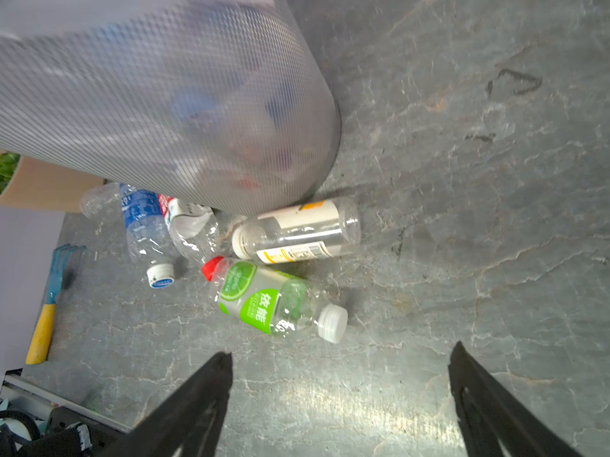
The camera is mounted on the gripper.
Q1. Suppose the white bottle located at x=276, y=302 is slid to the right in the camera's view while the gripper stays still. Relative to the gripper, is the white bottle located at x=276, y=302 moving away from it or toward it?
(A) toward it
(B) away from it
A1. (A)

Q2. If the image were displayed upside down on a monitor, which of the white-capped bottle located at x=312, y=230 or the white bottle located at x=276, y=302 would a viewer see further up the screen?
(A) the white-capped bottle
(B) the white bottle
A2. (B)

